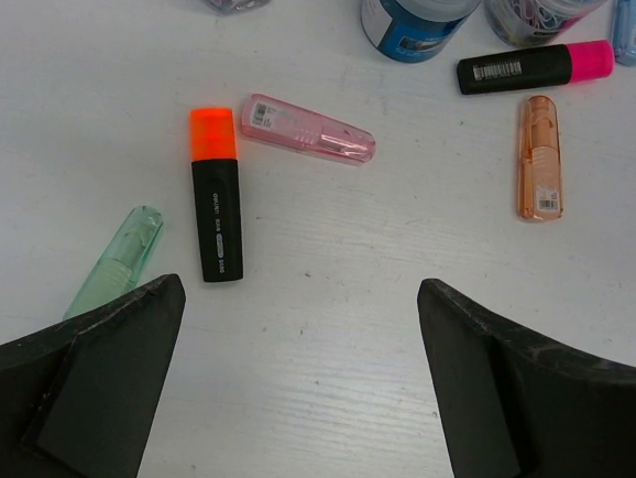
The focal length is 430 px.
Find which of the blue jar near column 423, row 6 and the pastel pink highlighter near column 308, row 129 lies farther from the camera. In terms of distance to the camera, between the blue jar near column 423, row 6 and the pastel pink highlighter near column 308, row 129 the larger belongs to the pastel pink highlighter.
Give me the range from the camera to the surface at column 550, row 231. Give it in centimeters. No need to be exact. Seen from the camera, the surface at column 550, row 231 lies at a depth of 30 centimetres.
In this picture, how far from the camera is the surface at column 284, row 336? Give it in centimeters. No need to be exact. The estimated depth of the surface at column 284, row 336 from the camera is 27 centimetres.
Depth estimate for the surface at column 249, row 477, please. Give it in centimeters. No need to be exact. The range from the camera to the surface at column 249, row 477 is 26 centimetres.
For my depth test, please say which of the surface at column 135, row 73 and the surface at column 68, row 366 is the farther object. Seen from the camera, of the surface at column 135, row 73 and the surface at column 68, row 366 the further one is the surface at column 135, row 73.
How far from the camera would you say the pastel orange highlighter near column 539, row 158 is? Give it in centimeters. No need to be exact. In this image, the depth of the pastel orange highlighter near column 539, row 158 is roughly 28 centimetres.
